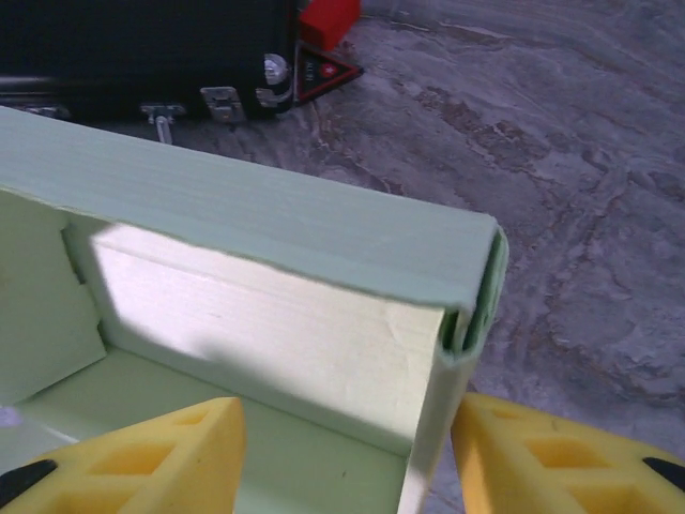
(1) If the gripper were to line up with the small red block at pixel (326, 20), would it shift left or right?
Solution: left
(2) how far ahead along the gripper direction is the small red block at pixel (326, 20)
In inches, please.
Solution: about 13.6 inches
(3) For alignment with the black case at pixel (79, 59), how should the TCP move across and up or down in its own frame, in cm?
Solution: 19.6 centimeters to the left, 7.4 centimeters up
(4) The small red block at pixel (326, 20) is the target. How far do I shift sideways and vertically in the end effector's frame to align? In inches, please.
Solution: 0.6 inches to the left, 4.1 inches up
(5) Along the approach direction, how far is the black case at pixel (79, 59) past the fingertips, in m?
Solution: about 0.271 meters
